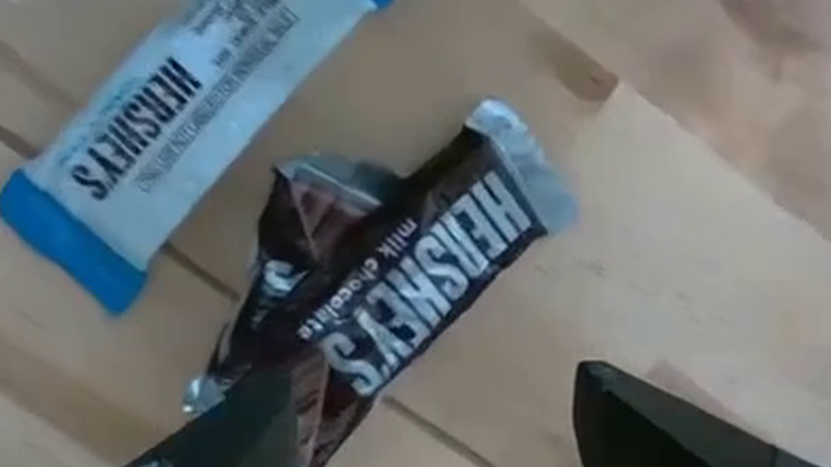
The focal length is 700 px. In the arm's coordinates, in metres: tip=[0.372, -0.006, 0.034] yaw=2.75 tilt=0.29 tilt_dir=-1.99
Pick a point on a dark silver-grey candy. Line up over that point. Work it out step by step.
Dark silver-grey candy: at (393, 291)
Spot straight below the gripper: (438, 352)
Error right in the picture ≈ -0.010 m
Error up in the picture ≈ 0.015 m
Picture right, in the arm's axes = (cos(yaw), sin(yaw)) = (cos(2.75), sin(2.75)) = (-0.924, 0.382)
Picture up, in the arm's axes = (-sin(yaw), cos(yaw)) = (-0.382, -0.924)
Move = error right · picture right + error up · picture up = -0.010 · (-0.924, 0.382) + 0.015 · (-0.382, -0.924) = (0.004, -0.018) m
New position = tip + move = (0.372, -0.006) + (0.004, -0.018) = (0.376, -0.024) m
Distance to move = √(0.004² + (-0.018)²) = 0.018 m
Lined up to begin with (within 0.02 m)? 0.018 < 0.02, so yes
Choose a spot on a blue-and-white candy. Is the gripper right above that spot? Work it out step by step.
Blue-and-white candy: at (201, 99)
Spot straight below the gripper: (438, 352)
Error right in the picture ≈ -0.047 m
Error up in the picture ≈ 0.051 m
Picture right, in the arm's axes = (cos(yaw), sin(yaw)) = (cos(2.75), sin(2.75)) = (-0.924, 0.382)
Picture up, in the arm's axes = (-sin(yaw), cos(yaw)) = (-0.382, -0.924)
Move = error right · picture right + error up · picture up = -0.047 · (-0.924, 0.382) + 0.051 · (-0.382, -0.924) = (0.024, -0.065) m
New position = tip + move = (0.372, -0.006) + (0.024, -0.065) = (0.396, -0.071) m
Distance to move = √(0.024² + (-0.065)²) = 0.069 m
Lined up (within 0.02 m)? 0.069 ≥ 0.02, so no
